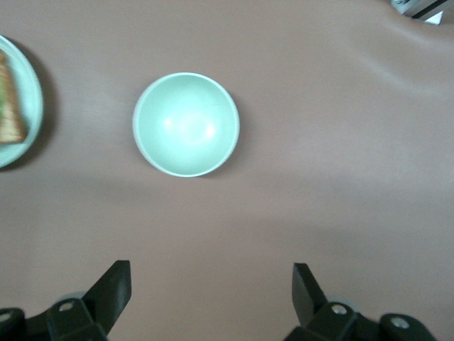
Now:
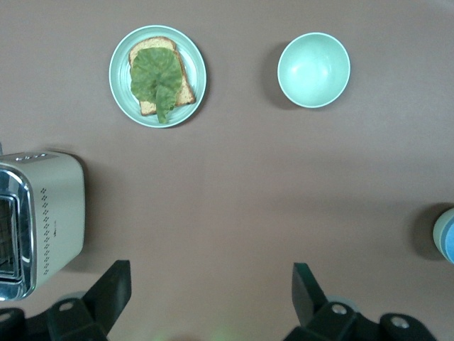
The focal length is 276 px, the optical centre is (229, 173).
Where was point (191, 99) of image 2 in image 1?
[17, 137]
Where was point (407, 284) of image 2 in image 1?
out of view
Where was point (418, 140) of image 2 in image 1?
[329, 233]
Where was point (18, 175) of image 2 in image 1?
out of view
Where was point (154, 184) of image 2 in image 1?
out of view
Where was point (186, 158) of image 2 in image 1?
[9, 217]
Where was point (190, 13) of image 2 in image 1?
[35, 17]
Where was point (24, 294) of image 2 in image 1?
out of view
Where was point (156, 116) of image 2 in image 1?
out of view
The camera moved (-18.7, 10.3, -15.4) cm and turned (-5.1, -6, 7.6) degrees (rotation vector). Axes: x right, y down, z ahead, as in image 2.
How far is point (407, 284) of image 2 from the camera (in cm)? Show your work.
Match in image 1: out of view, so can't triangulate
Estimated depth ≈ 63.8 cm
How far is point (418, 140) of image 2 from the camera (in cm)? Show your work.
Match in image 1: (329, 233)
Lens distortion: small
With the camera's turn undone = (329, 233) rotated by (5.1, 6, -7.6) degrees = (367, 194)
Shift in y = 194 − 140 = 54 px
Pixels from centre = 194 − 173 = 21 px
Depth = (focal length × move down − pixels from centre × move ahead) / shift = (276 × 10.3 − 21 × (-15.4)) / 54 = (2842.8 − (-323.4)) / 54 = 3166.2 / 54 = 58.6 cm
